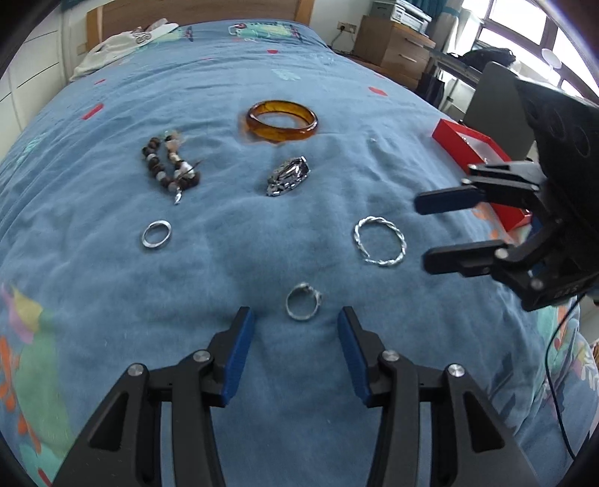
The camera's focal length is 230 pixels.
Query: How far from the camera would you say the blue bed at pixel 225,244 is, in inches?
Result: 5
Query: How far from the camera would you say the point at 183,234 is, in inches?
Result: 5
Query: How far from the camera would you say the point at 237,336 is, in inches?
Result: 4
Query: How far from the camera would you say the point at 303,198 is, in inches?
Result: 6
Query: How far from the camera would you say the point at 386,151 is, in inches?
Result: 8
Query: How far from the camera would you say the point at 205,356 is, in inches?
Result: 3
